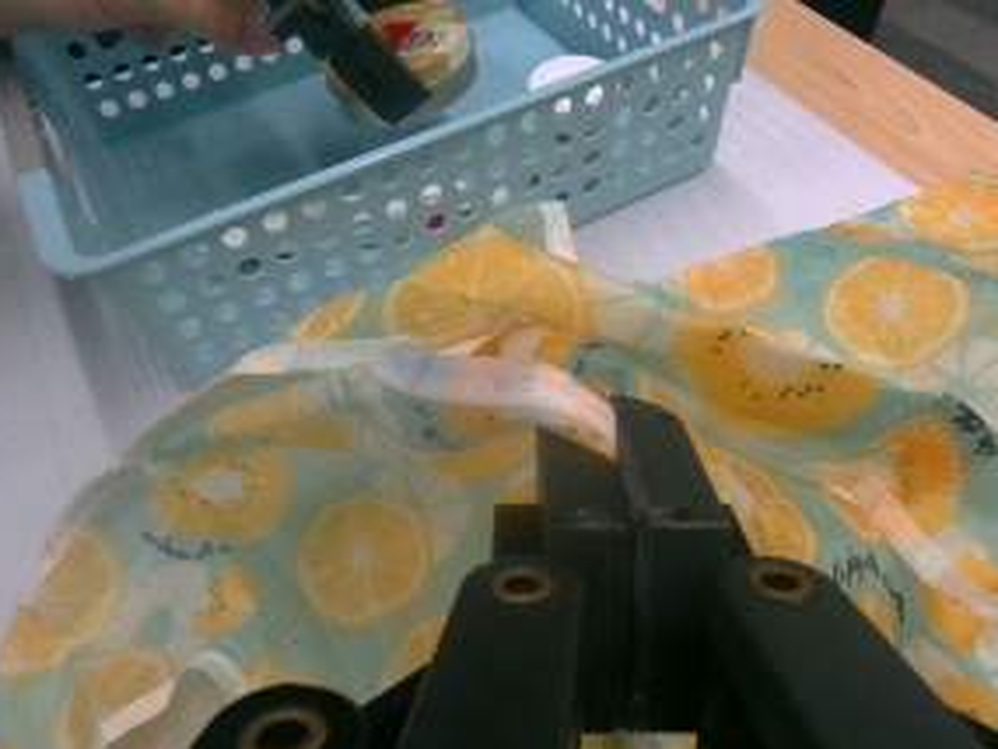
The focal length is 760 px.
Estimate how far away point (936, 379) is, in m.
0.28
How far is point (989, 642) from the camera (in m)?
0.21
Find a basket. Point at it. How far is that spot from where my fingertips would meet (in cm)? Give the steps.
Where the fingertips would meet: at (594, 464), depth ≈ 11.2 cm
Basket: at (232, 173), depth ≈ 39.1 cm
Forward = object depth − fingertip depth = 39.1 − 11.2 = 27.9 cm
Right of the fingertips ≈ -16.4 cm
Down from the fingertips ≈ -13.3 cm
Total distance = √(forward² + right² + down²) = √(27.9² + (-16.4)² + (-13.3)²) = 35.0 cm
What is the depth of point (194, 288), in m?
0.27
